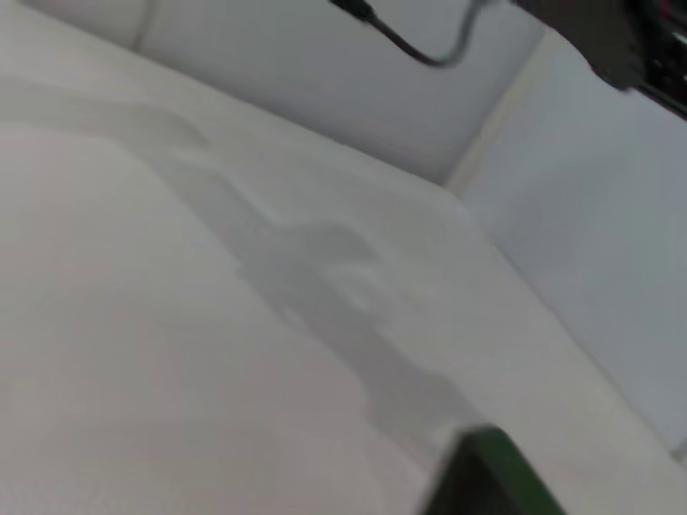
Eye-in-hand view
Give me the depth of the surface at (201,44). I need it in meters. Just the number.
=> 0.604
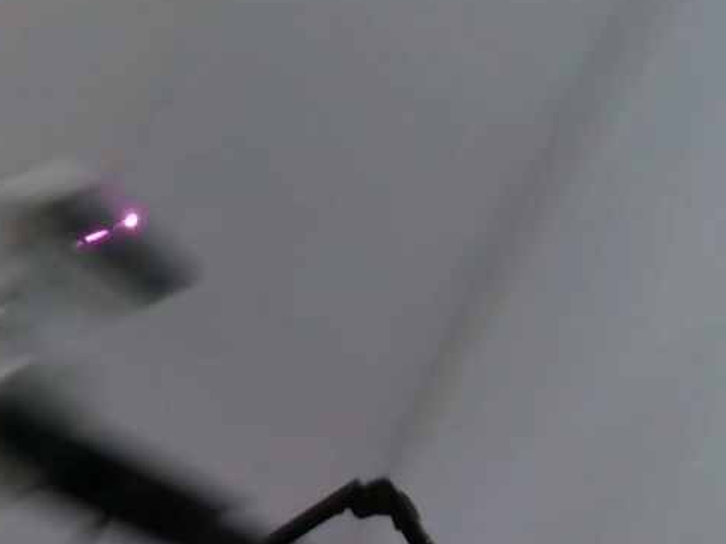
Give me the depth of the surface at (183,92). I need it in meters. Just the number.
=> 0.677
